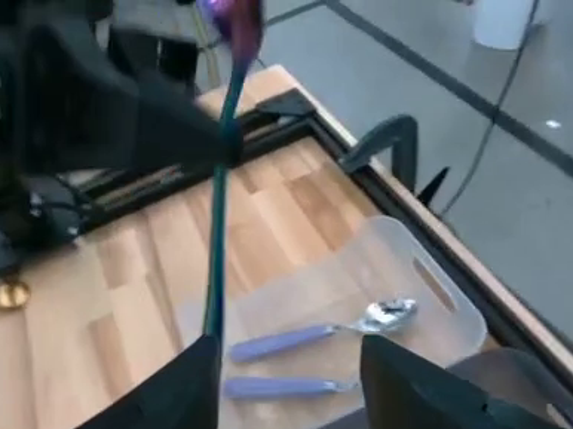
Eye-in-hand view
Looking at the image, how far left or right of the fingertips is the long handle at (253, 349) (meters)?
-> left by 0.010 metres
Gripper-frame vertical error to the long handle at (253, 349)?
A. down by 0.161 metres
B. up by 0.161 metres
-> A
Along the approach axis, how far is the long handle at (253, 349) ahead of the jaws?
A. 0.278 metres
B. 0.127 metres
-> A
